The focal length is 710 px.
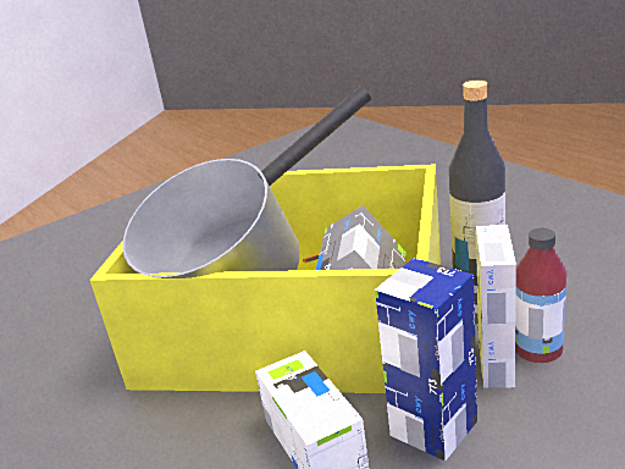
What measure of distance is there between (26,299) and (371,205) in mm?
589

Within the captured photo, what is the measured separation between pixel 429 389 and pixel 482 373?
154mm

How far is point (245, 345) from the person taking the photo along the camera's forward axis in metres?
0.861

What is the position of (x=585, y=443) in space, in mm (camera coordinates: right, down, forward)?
(292, 224, 745)

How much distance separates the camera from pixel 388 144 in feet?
5.164

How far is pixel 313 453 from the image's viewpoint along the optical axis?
70.3cm

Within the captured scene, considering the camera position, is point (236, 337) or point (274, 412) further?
point (236, 337)

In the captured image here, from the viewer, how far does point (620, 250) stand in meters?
1.068

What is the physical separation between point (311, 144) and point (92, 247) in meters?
0.599

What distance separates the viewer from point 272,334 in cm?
84.6

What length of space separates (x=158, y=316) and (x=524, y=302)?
0.442 m

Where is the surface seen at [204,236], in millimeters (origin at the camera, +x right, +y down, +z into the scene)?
(-157, 3, 1034)

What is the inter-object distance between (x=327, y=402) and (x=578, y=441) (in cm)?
27.4

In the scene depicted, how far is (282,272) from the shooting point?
81.1cm

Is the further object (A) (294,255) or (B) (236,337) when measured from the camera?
(A) (294,255)

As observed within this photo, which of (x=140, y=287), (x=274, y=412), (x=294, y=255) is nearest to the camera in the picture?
(x=274, y=412)

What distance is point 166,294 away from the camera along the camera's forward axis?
0.845 meters

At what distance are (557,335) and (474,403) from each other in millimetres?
156

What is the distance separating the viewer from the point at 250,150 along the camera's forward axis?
1.650m

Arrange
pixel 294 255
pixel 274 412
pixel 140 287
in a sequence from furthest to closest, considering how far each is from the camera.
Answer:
pixel 294 255, pixel 140 287, pixel 274 412

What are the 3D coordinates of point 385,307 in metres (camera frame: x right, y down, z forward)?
(0.073, 0.073, 0.705)

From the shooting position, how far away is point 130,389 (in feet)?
3.060
